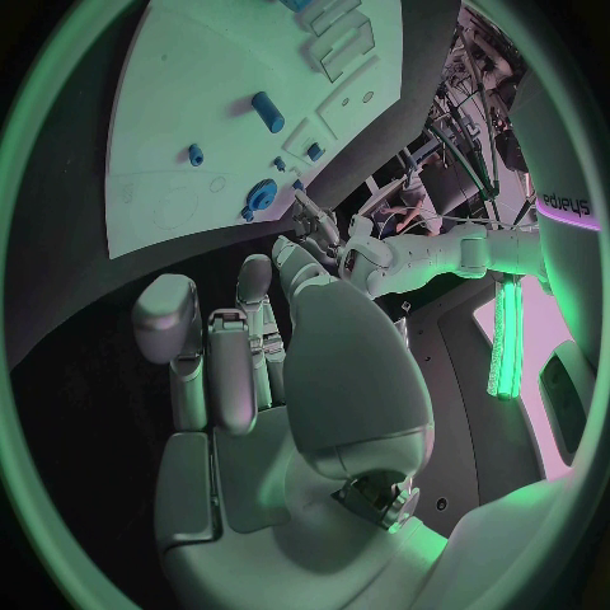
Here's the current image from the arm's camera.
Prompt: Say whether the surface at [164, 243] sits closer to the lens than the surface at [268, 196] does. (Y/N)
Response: Y.

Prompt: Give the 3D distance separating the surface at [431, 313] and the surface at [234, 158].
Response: 342.0 cm.

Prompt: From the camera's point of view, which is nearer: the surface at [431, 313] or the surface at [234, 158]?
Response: The surface at [234, 158].

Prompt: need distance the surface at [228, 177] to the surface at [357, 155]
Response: 38.4 cm.

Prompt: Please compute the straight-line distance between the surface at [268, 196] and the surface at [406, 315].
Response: 352.0 cm.

